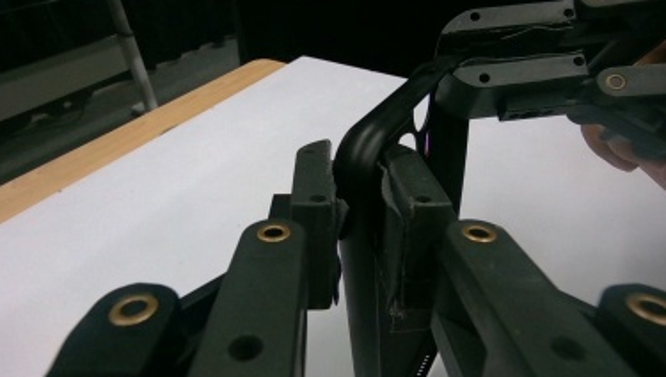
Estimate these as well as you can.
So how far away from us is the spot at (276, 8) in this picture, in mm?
The depth is 1422 mm.
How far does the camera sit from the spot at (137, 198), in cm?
It's 36.3 cm away.
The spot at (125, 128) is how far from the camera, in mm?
I'd estimate 500 mm.
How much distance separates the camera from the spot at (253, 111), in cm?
The depth is 49.0 cm.
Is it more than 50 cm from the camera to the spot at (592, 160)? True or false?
false
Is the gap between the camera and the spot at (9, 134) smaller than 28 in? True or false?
false
